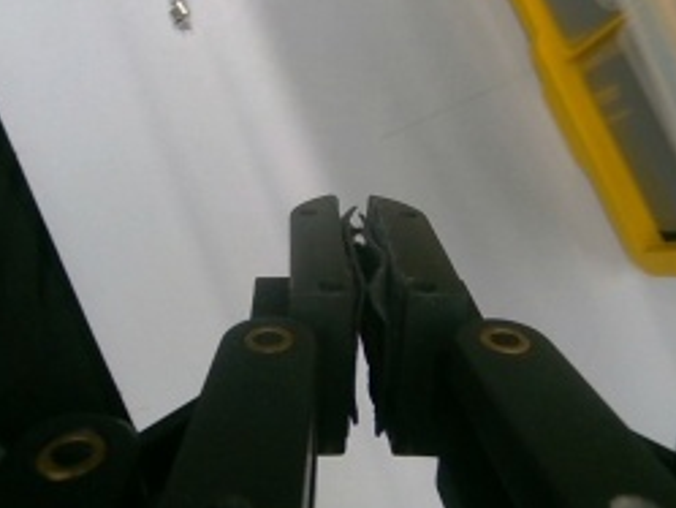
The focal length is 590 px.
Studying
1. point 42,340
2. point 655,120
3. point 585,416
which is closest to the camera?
point 585,416

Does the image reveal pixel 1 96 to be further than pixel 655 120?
Yes

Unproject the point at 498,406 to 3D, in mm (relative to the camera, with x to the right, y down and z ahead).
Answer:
(17, 16, 64)

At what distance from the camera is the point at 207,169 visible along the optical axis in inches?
14.22

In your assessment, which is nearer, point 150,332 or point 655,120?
point 655,120

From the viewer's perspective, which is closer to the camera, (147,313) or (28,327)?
(147,313)

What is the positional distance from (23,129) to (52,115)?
0.067 ft

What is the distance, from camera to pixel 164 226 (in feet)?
1.177

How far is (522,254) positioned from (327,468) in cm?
17.9

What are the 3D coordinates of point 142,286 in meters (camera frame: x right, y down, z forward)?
(-0.120, 0.020, 0.357)

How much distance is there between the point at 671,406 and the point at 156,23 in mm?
401

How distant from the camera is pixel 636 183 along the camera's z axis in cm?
35.0

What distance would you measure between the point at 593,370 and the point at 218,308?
23.5 centimetres

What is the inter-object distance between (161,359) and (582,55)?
304 millimetres

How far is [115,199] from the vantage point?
35.7cm

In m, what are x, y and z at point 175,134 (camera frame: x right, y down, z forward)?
(-0.102, -0.074, 0.360)

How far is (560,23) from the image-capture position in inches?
13.58

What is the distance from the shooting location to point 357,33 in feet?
1.211

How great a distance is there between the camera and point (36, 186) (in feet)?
1.157

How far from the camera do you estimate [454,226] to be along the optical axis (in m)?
0.372

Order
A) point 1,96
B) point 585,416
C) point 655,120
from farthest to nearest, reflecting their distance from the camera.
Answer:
point 1,96
point 655,120
point 585,416

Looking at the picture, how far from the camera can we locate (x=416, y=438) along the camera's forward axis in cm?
8.4
